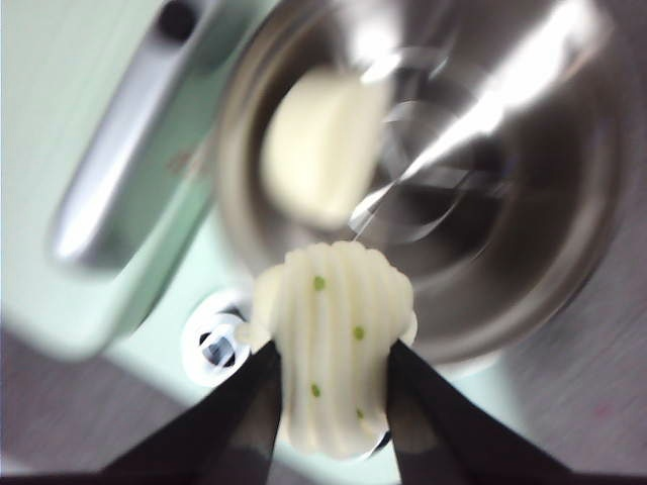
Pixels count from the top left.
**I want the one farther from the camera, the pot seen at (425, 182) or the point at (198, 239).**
point at (198, 239)

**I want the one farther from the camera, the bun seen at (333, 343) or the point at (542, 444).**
point at (542, 444)

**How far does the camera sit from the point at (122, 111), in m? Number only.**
0.190

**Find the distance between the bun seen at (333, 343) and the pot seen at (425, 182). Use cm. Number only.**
13.2

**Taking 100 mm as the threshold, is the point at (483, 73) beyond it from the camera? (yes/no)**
Yes.

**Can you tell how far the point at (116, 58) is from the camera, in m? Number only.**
0.224

